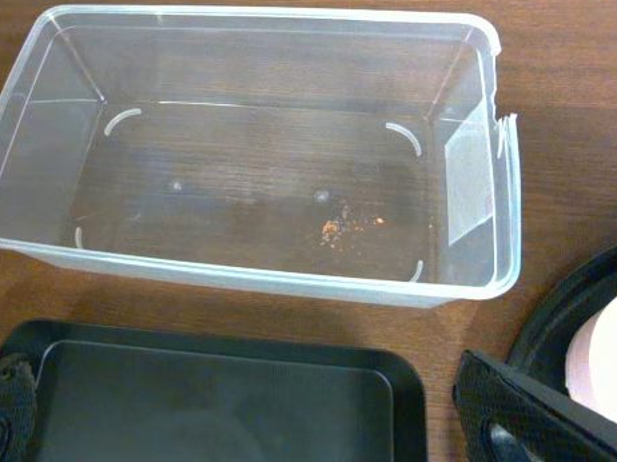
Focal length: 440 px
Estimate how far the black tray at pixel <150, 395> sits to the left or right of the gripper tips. left 7 centimetres
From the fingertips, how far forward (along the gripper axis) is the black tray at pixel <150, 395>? about 14 centimetres
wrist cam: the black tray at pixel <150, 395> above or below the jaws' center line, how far down 17 centimetres
